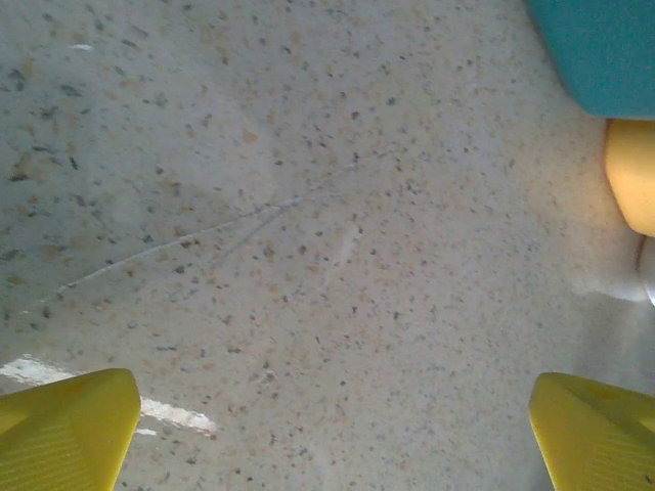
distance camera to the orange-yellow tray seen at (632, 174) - 25.7 cm.
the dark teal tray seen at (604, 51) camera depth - 17.3 cm.
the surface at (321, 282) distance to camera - 15.9 cm.
